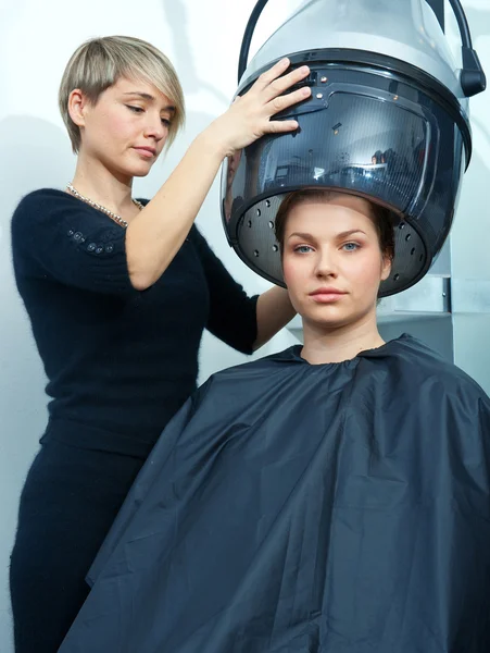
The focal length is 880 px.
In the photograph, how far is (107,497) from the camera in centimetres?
143

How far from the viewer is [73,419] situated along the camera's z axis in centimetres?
145

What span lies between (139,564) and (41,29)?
1.58 metres

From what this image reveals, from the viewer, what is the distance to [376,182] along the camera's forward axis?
125 cm

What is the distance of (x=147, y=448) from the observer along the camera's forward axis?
4.85ft

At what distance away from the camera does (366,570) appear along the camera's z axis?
1.15 meters

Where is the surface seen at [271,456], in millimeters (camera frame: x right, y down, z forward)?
(39, 196, 1326)

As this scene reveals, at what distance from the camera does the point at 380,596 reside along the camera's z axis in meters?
1.13

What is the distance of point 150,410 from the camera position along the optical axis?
1488mm

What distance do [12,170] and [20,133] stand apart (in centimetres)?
10

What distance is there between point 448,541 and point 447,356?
3.82ft

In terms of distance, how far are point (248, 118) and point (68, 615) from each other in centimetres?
83

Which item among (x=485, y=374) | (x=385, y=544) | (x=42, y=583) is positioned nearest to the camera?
(x=385, y=544)

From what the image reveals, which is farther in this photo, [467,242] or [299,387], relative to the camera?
[467,242]

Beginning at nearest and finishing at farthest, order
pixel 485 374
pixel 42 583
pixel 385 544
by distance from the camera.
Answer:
pixel 385 544 < pixel 42 583 < pixel 485 374

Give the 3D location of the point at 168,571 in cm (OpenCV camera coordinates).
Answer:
(-11, 36, 128)

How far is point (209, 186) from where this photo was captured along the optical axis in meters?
1.35

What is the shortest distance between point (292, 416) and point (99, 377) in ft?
1.07

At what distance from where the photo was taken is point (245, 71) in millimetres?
1500

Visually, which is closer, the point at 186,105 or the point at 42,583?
the point at 42,583

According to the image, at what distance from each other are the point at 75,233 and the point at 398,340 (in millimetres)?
554

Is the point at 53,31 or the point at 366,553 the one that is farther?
the point at 53,31

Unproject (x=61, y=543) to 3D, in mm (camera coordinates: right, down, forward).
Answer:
(-292, 345, 1396)
